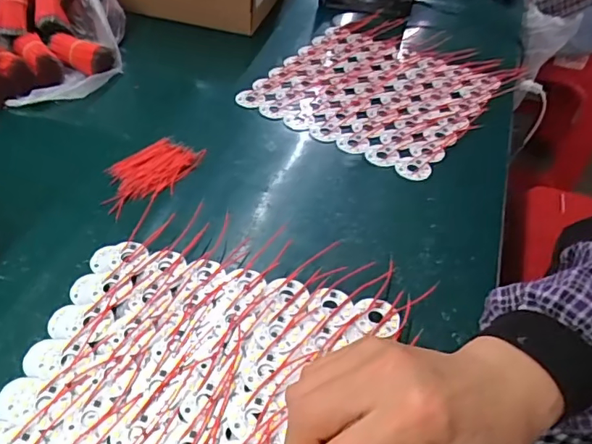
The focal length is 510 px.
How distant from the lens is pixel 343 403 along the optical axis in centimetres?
24.4

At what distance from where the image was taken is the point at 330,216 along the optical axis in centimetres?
44.5

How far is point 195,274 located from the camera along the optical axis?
367 millimetres

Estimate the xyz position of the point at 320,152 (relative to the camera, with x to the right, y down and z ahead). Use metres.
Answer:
(0.019, -0.065, 0.496)

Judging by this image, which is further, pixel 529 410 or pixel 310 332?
pixel 310 332

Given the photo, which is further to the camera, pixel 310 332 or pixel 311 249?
pixel 311 249

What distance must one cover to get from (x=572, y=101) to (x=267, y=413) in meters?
1.219

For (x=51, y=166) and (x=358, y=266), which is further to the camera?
(x=51, y=166)

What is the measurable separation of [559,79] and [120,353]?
3.943 ft

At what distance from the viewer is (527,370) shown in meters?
0.281

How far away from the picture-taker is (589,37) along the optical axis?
1122mm

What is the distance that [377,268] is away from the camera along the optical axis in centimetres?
39.8

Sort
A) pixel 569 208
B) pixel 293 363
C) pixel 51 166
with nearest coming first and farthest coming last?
pixel 293 363, pixel 51 166, pixel 569 208

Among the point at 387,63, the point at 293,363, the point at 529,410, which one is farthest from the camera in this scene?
the point at 387,63

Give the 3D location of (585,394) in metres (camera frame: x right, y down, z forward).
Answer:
(0.150, 0.093, 0.301)

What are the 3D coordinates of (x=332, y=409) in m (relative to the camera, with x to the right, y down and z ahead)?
(0.016, 0.089, 0.245)

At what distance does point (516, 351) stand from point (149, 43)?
20.75 inches

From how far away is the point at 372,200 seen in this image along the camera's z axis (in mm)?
462

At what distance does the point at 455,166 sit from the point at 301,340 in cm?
25.0

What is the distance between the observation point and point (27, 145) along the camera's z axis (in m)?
0.474

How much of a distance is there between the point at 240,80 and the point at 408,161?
20.7 cm

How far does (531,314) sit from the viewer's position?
32.0 centimetres

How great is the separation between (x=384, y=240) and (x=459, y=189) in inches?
3.95
